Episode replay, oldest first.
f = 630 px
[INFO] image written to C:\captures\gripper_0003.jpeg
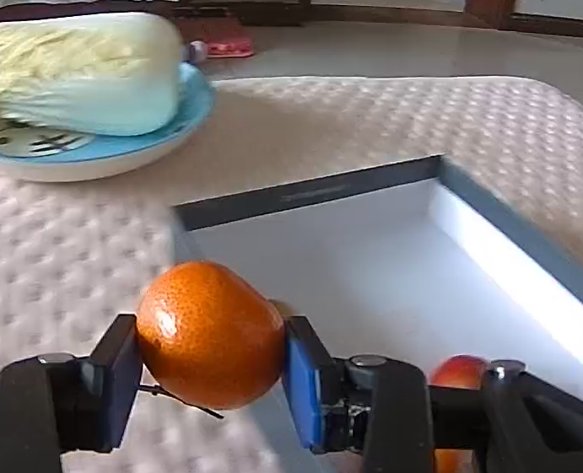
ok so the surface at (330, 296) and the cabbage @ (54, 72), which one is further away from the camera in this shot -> The cabbage @ (54, 72).
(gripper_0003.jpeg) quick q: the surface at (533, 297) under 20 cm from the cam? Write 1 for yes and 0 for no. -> 0
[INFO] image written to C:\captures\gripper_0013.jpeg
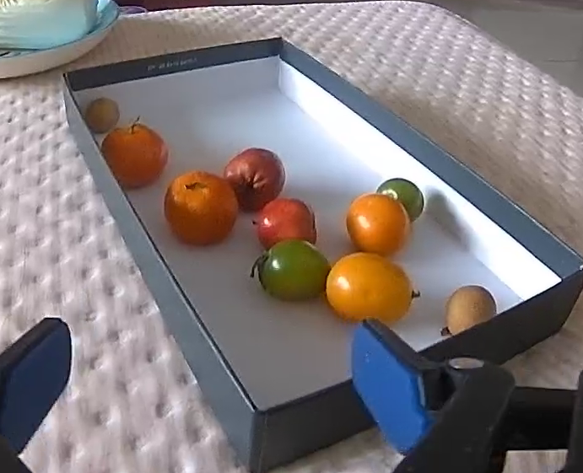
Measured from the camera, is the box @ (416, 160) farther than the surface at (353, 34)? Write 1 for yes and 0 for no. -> 0
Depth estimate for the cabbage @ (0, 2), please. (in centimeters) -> 47.2 cm.
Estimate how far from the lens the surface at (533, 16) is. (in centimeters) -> 253.1 cm.
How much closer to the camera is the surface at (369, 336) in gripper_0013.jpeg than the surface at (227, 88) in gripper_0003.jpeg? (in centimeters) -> 39.2 cm.
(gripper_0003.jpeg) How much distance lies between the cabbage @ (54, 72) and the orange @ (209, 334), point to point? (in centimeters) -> 30.5 cm.
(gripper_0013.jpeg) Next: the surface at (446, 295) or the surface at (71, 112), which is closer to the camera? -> The surface at (446, 295).
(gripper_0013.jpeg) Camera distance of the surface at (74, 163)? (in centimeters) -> 38.5 cm.
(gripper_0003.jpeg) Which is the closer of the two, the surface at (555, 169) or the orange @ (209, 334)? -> The orange @ (209, 334).
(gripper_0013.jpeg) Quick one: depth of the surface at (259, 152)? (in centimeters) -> 34.6 cm.
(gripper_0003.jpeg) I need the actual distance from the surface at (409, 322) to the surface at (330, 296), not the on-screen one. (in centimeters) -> 4.3 cm.
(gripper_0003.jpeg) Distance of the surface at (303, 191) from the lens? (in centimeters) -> 33.5 cm.
